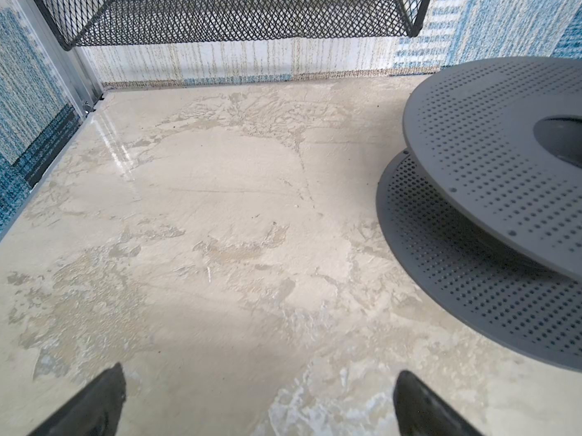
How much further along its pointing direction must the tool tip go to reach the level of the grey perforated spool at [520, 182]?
approx. 7.2 cm

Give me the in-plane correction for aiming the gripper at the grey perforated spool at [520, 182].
13.5 cm to the right, 4.4 cm up

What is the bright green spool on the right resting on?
The spool is grey, not green; it's on a beige marbled surface.

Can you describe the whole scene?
A grey spool with many small holes in its round flanges sits on the right of a beige, marble-patterned surface. A black wire mesh item is at the top, in front of blue and white patterned material, and two dark gripper fingers show at the bottom edge.

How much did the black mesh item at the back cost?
I can't tell its price from a photo.

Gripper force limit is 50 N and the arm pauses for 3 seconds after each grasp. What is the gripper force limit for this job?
The gripper force limit is 50 N.

